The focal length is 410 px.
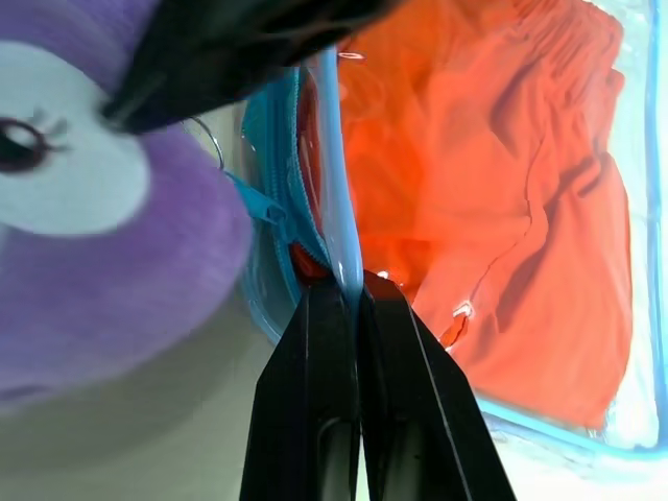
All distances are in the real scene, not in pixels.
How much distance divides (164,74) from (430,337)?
0.064 m

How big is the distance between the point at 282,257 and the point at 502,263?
0.343ft

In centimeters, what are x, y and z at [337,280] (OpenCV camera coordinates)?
(0.2, 0.7, 8.6)

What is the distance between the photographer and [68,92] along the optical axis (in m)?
0.081

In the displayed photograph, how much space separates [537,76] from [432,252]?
0.415ft

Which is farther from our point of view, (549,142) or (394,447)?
(549,142)

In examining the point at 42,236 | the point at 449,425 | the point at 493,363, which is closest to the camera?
the point at 449,425

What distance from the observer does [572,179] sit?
20.4cm

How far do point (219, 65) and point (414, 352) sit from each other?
5.7 centimetres

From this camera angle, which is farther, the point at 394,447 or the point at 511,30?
the point at 511,30

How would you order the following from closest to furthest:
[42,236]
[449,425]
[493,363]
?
[449,425]
[42,236]
[493,363]

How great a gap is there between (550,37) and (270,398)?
24.3 cm

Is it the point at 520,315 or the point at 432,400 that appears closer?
the point at 432,400

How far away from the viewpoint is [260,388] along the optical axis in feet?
0.205

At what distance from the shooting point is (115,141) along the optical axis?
0.280ft

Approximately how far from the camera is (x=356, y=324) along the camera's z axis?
81 mm

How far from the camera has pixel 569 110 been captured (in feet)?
0.702

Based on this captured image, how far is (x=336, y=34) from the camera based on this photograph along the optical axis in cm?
7.3

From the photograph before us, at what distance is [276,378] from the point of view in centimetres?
6.3

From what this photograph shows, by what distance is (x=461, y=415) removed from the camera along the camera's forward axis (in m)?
0.059

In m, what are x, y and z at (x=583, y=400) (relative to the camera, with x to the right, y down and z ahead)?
(0.115, 0.067, 0.180)

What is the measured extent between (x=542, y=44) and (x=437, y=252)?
0.475ft

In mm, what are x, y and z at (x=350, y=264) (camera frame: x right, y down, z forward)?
(5, 3, 86)
